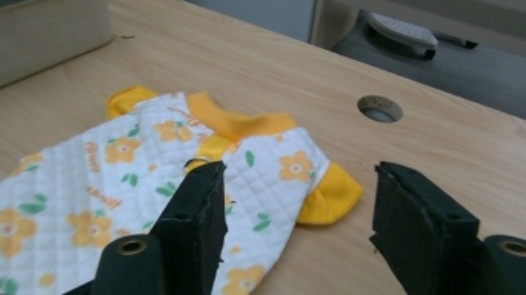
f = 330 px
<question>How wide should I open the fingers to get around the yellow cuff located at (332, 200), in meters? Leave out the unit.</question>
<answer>0.028</answer>
